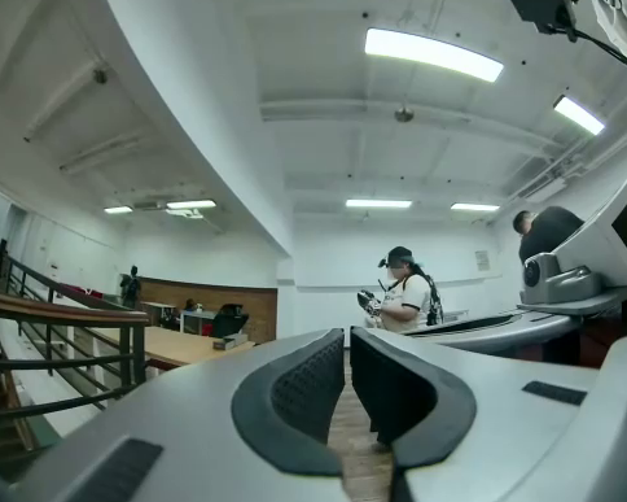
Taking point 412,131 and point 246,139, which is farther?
point 412,131

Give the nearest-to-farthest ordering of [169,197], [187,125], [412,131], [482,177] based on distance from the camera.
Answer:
[187,125] < [412,131] < [482,177] < [169,197]

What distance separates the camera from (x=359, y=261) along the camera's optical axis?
4666mm

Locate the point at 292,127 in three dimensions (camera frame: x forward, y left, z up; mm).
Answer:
(2635, 368, 1827)

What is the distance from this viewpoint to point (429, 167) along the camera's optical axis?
10.380 ft

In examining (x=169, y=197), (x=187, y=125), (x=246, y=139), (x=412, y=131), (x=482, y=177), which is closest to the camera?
(x=187, y=125)

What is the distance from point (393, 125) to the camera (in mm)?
2282

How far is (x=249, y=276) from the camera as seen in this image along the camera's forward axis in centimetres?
487.8

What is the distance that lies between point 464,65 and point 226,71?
2097 mm

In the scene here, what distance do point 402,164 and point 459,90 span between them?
161.8 cm

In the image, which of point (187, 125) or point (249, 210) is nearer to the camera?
point (187, 125)

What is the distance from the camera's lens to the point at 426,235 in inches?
181.55

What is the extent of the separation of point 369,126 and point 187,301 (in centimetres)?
555.4

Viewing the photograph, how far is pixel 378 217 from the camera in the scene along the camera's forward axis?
4.812m

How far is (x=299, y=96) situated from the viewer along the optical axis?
2194 millimetres

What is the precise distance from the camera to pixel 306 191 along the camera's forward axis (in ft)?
12.876

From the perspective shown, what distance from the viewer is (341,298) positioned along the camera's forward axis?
4.604m

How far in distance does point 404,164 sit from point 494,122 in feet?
5.553

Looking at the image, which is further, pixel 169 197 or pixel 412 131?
pixel 169 197

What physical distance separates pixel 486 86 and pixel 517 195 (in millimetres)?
2819

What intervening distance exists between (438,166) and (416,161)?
49.4 centimetres

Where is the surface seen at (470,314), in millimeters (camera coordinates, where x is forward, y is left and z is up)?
(4131, -4059, -1796)

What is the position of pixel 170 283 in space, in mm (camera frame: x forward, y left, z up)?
(4987, 3960, -942)
